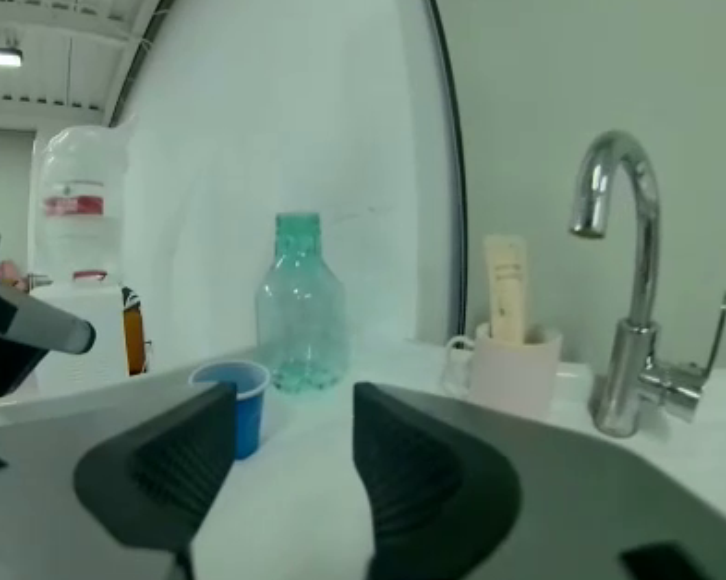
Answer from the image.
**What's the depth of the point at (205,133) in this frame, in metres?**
Roughly 0.743 m.

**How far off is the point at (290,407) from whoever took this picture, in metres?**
Roughly 0.334 m.

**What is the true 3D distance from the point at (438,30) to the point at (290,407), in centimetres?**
Roughly 73.2 cm.

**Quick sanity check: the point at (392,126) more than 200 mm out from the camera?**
Yes.

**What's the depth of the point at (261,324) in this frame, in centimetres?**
Roughly 38.0 cm.

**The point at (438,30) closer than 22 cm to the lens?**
No.

